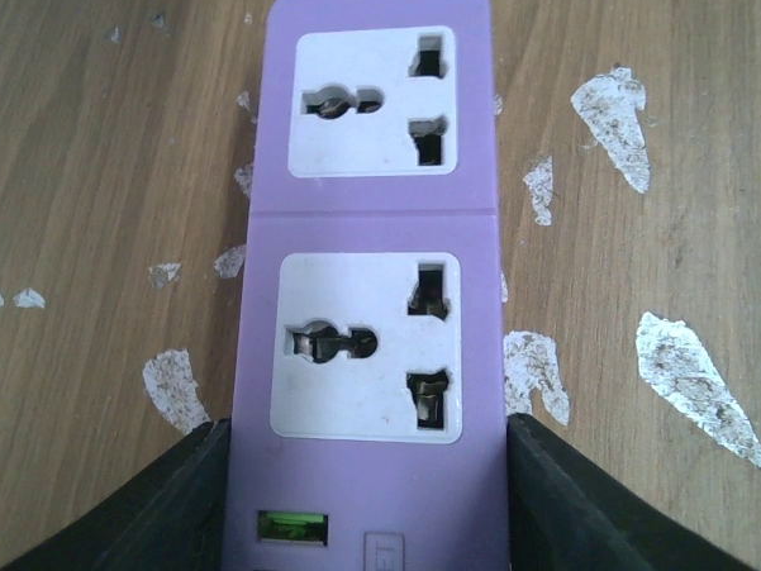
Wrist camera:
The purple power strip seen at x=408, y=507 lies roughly 0.7in from the fingertips.
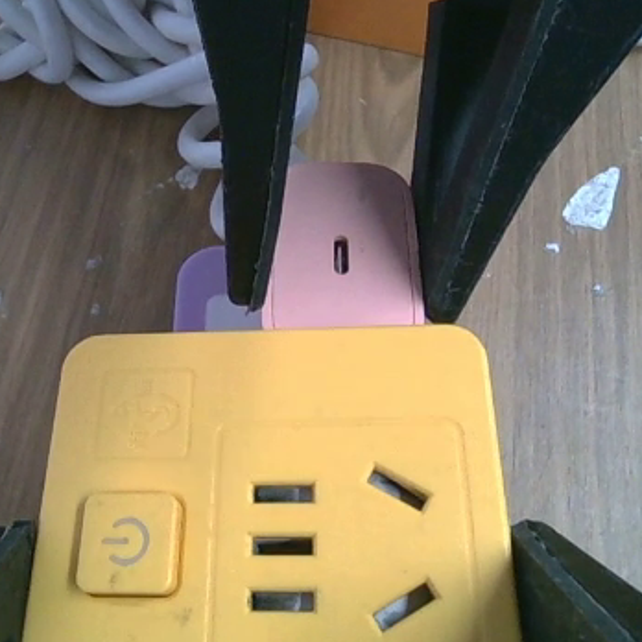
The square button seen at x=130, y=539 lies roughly 0.8in from the fingertips.
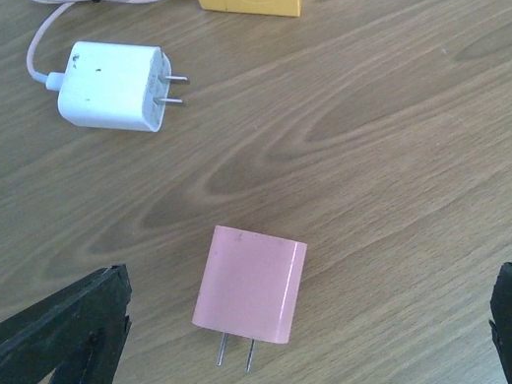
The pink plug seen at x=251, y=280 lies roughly 2.9in from the fingertips.
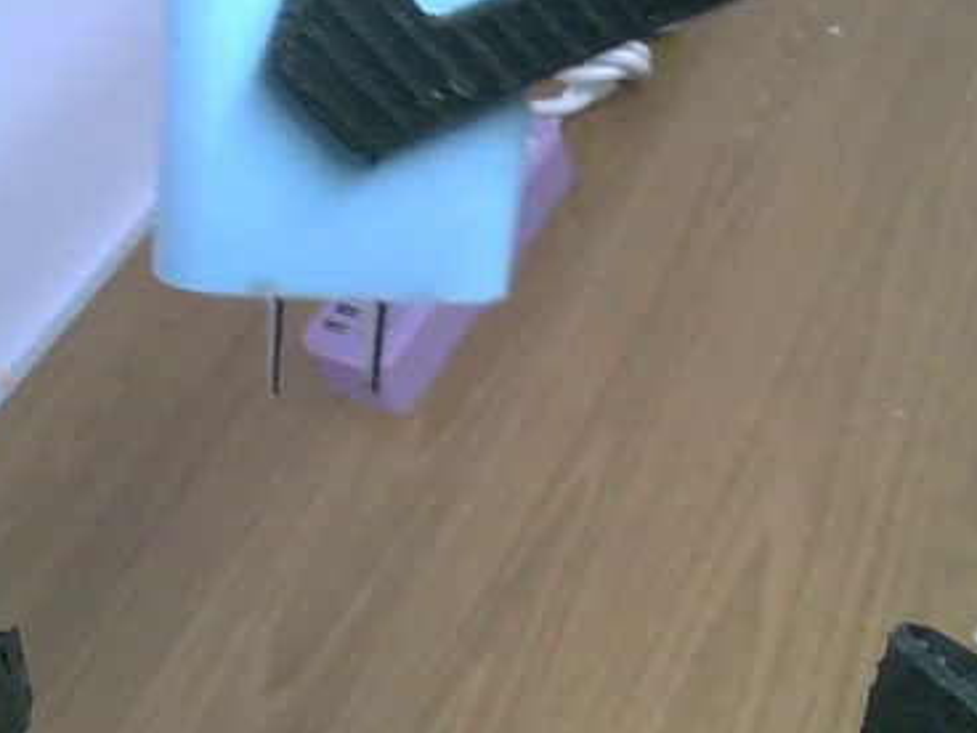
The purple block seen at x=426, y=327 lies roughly 14.0in from the fingertips.
